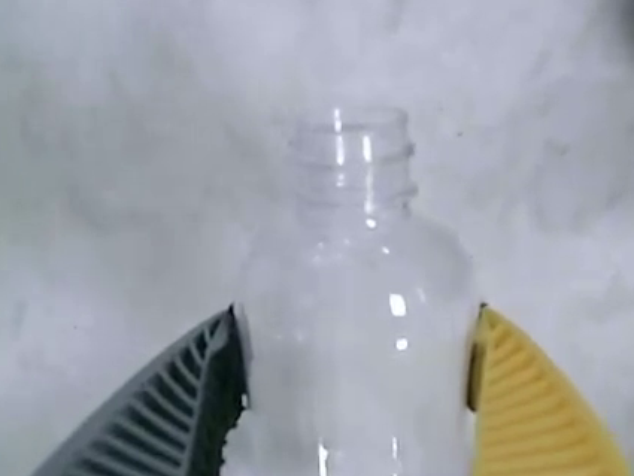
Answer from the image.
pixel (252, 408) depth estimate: 5.0 inches
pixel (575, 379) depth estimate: 7.2 inches
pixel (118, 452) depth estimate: 3.7 inches
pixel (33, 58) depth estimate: 6.9 inches
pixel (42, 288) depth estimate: 7.2 inches
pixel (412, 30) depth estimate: 6.8 inches
